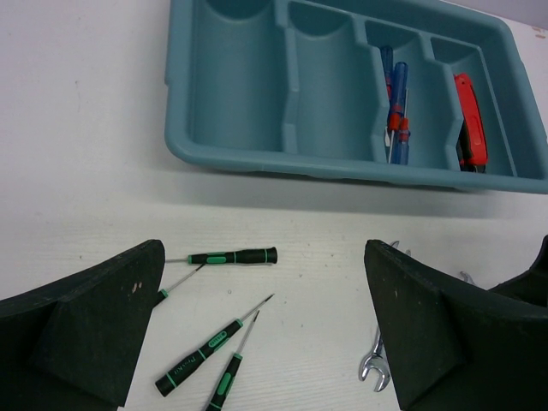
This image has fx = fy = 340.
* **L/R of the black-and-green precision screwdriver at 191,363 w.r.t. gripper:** left
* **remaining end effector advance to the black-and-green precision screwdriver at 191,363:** 7 mm
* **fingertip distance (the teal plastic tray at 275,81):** 320 mm
